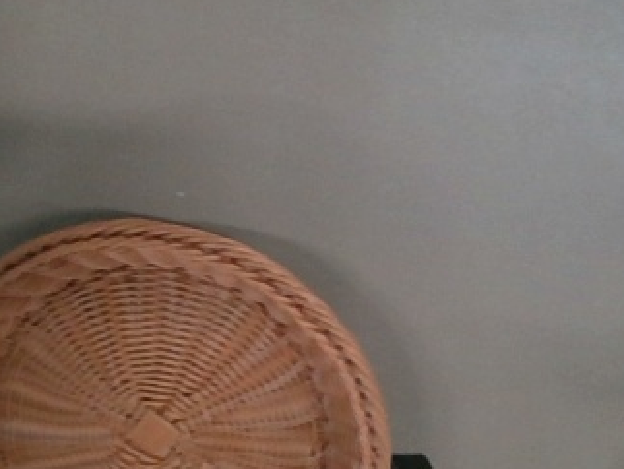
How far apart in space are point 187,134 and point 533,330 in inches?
9.77

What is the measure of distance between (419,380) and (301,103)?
19.2 cm

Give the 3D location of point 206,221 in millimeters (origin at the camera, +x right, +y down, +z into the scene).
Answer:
(-66, -8, 464)

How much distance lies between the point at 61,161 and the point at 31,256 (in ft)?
0.224

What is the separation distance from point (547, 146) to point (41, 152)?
307 mm

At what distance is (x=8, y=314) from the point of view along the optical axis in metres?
0.450

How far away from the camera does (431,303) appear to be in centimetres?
47.7

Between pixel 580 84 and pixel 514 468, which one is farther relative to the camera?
pixel 514 468

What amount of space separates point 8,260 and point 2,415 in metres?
0.125

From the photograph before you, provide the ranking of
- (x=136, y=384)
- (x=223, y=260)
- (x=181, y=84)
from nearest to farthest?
(x=223, y=260), (x=181, y=84), (x=136, y=384)

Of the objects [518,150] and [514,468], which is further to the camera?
[514,468]

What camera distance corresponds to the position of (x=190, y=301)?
0.461m

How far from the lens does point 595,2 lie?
436 millimetres

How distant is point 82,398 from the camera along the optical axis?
1.570ft

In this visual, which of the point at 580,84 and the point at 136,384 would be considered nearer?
the point at 580,84

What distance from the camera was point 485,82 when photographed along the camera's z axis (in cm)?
44.6

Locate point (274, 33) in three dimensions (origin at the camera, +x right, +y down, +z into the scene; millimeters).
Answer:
(-23, -118, 440)

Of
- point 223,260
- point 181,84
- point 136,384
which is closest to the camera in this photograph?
point 223,260

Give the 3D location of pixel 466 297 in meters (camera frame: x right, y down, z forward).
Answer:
(0.095, 0.039, 0.476)

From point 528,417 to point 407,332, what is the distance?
0.097m

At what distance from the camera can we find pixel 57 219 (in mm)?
465

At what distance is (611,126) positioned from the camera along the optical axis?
452mm

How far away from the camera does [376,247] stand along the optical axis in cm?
46.9
